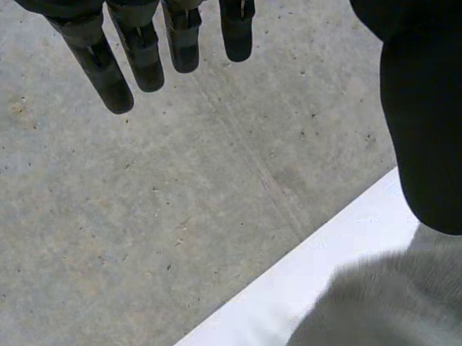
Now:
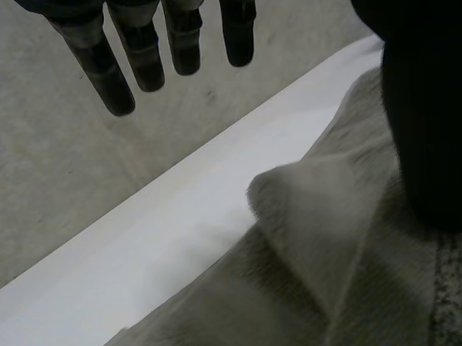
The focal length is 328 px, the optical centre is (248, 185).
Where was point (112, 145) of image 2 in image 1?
[278, 195]
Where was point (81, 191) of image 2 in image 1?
[250, 243]
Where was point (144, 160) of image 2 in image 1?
[307, 209]
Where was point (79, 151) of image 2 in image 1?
[249, 203]
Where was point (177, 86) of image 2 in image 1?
[338, 132]
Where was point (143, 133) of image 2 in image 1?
[306, 182]
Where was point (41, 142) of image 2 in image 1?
[217, 196]
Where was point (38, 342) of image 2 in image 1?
out of view
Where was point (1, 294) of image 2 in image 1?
[186, 344]
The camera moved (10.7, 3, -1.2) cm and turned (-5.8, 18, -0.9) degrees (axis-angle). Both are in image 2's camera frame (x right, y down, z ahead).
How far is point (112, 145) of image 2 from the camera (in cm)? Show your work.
Match in image 1: (278, 195)
Lens distortion: small
Corrected for the turn = (278, 195) rotated by (5.8, -18, 0.9) degrees = (174, 161)
Parallax in x = 174 - 112 = 62 px
Pixels from centre = 174 - 248 = -74 px
Depth = (focal length * move right - pixels from centre * move ahead) / parallax = (328 * 10.7 - (-74) * (-1.2)) / 62 = (3509.6 - 88.8) / 62 = 3420.8 / 62 = 55.2 cm
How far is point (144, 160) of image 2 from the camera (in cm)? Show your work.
Match in image 1: (307, 209)
Lens distortion: small
Corrected for the turn = (307, 209) rotated by (5.8, -18, 0.9) degrees = (203, 176)
Parallax in x = 203 - 144 = 59 px
Pixels from centre = 203 - 248 = -45 px
Depth = (focal length * move right - pixels from centre * move ahead) / parallax = (328 * 10.7 - (-45) * (-1.2)) / 59 = (3509.6 - 54) / 59 = 3455.6 / 59 = 58.6 cm
